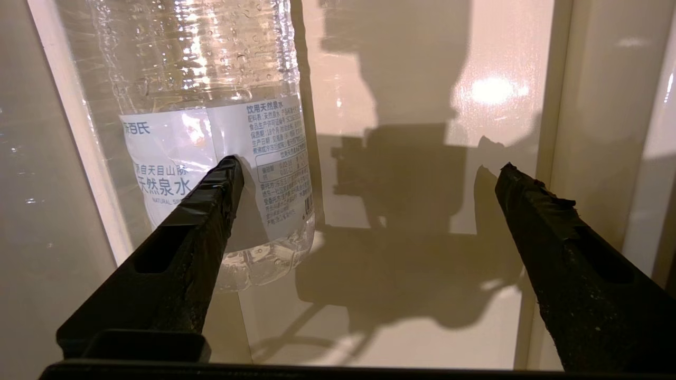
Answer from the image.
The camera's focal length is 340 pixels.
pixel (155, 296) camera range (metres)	0.07
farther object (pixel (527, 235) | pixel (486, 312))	pixel (486, 312)
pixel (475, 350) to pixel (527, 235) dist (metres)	0.12
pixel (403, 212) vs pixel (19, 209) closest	pixel (19, 209)
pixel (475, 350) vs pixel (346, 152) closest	pixel (346, 152)
